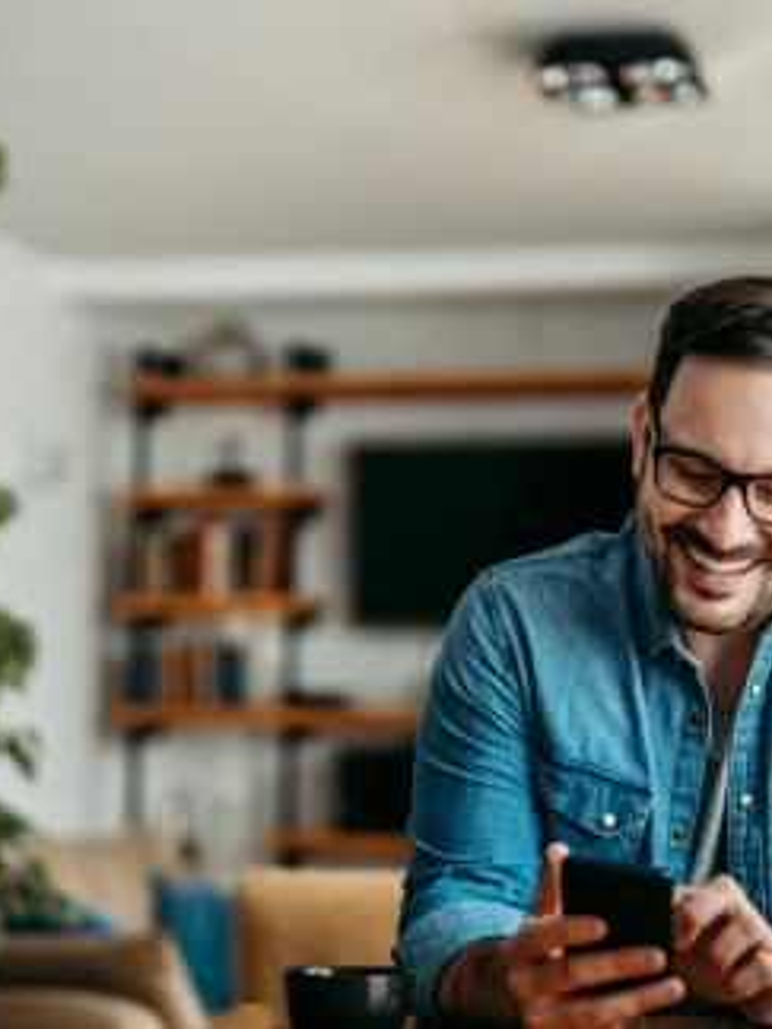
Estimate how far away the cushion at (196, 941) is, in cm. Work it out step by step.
Edge pixels: (204, 879), (206, 1010)
True size ≈ 31.2 cm
Size in pixels = sqrt((206 - 204)^2 + (1010 - 879)^2) = 131 px
Focal length ≈ 2140 px
Depth = focal length * true size / size in pixels = 2140 * 31.2 / 131 = 509.7 cm
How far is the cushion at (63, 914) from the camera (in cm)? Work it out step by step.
Edge pixels: (5, 925), (122, 930)
True size ≈ 24.1 cm
Size in pixels = sqrt((122 - 5)^2 + (930 - 925)^2) = 117 px
Depth = focal length * true size / size in pixels = 2140 * 24.1 / 117 = 440.8 cm
